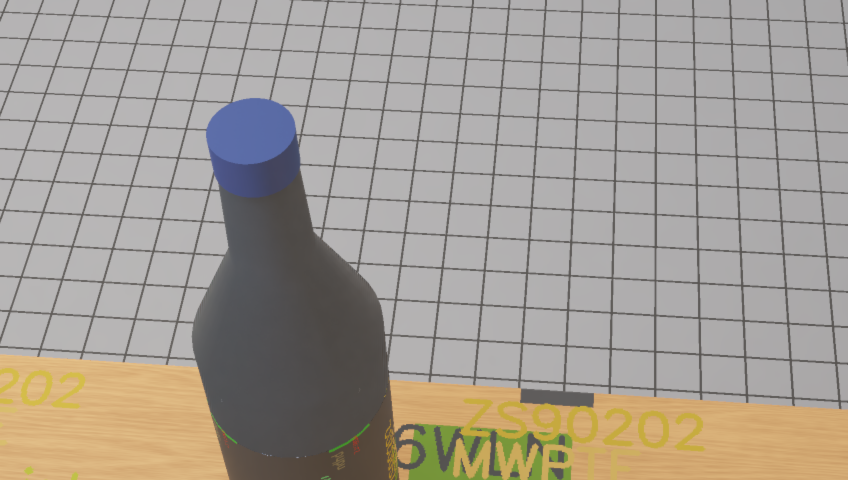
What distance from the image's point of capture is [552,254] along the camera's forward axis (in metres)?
1.745

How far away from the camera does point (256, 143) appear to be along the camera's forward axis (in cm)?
48.6

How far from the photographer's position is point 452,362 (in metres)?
1.655

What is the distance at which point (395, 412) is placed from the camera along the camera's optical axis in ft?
2.529

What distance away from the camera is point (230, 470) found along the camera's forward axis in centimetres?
62.5

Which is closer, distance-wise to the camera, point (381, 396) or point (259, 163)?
point (259, 163)

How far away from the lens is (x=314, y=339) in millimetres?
545

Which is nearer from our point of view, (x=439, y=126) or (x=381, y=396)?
(x=381, y=396)

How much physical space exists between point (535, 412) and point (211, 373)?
25.1 centimetres

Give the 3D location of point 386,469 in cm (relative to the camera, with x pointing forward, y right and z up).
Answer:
(63.7, -1.6, -10.0)

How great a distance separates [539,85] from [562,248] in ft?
0.889

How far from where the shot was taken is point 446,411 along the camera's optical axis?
77.0 centimetres

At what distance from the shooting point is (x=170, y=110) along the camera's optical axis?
6.277 feet

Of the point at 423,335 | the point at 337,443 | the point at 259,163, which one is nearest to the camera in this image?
the point at 259,163

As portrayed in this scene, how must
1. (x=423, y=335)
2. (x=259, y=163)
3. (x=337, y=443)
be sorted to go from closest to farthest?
1. (x=259, y=163)
2. (x=337, y=443)
3. (x=423, y=335)

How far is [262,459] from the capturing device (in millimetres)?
590

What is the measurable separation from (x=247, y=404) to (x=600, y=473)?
250 mm

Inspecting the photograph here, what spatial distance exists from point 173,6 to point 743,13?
0.783 metres

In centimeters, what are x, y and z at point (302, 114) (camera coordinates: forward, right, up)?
(190.1, -15.7, 16.3)

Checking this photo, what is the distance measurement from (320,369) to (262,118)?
10.8 cm

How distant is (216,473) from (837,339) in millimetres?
1071

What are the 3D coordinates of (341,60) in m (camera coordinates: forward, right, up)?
(1.959, -0.110, 0.240)

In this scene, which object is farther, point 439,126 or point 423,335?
point 439,126
